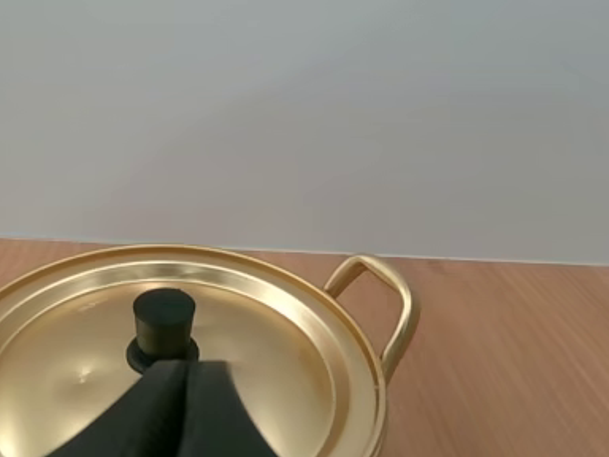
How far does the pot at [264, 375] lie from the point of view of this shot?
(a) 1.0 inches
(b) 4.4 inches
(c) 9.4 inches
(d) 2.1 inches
(c) 9.4 inches

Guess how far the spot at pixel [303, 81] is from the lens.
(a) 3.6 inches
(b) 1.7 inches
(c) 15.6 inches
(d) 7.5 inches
(c) 15.6 inches

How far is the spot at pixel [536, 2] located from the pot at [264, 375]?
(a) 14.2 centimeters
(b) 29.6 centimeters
(b) 29.6 centimeters

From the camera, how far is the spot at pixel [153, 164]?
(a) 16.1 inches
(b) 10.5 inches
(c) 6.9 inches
(a) 16.1 inches

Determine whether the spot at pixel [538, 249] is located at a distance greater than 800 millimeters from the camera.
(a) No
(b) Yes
(a) No

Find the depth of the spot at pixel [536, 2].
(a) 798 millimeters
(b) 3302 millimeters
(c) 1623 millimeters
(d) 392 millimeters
(d) 392 millimeters

